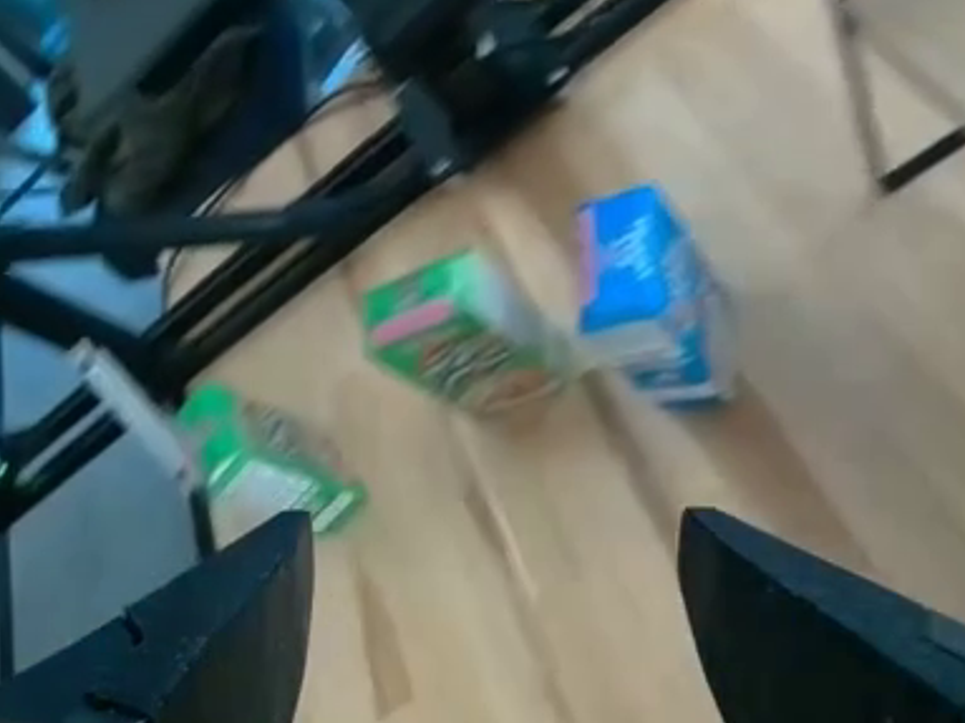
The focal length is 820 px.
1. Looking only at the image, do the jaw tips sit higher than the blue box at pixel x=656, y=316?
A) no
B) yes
A
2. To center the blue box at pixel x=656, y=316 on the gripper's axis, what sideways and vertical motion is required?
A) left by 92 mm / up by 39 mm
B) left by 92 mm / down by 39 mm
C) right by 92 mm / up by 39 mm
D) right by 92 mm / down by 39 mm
D
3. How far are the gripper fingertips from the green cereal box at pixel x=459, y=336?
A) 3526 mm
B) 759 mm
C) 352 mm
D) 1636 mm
C
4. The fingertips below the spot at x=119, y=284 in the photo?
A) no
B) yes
B
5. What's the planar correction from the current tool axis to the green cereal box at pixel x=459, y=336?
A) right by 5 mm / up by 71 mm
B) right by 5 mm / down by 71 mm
B
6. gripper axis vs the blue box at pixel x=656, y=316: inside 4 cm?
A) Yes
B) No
B
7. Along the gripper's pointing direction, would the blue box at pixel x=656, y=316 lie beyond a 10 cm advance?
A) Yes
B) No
A
